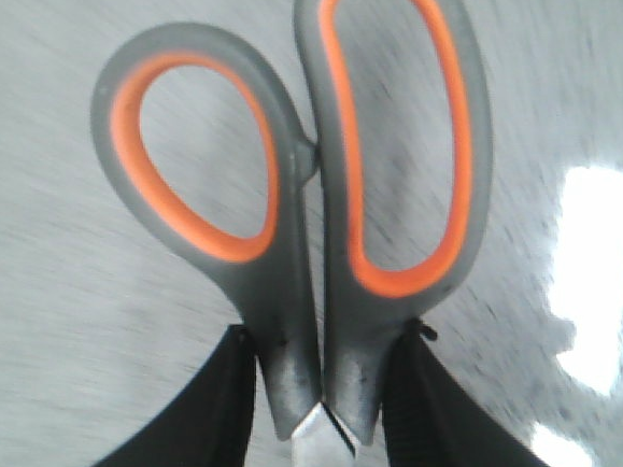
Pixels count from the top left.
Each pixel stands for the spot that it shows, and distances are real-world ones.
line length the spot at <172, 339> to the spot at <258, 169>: 4 inches
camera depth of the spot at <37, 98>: 11 inches
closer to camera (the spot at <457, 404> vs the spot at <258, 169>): the spot at <457, 404>
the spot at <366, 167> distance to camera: 9 inches
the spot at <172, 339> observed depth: 10 inches
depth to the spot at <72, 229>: 11 inches
